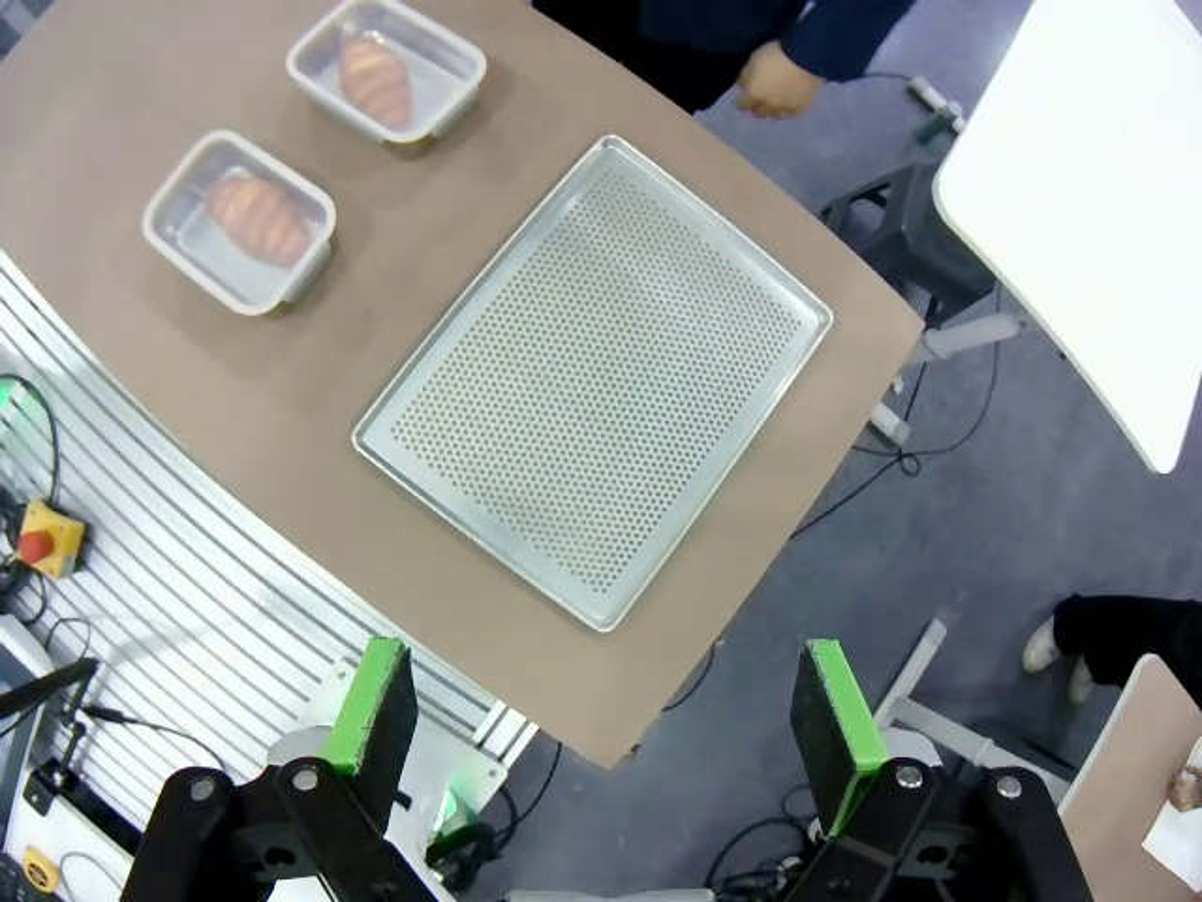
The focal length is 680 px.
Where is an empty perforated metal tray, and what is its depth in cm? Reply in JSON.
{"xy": [596, 376], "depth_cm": 64.7}
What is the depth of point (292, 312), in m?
0.603
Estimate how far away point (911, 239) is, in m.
1.229
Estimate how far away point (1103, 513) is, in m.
1.806
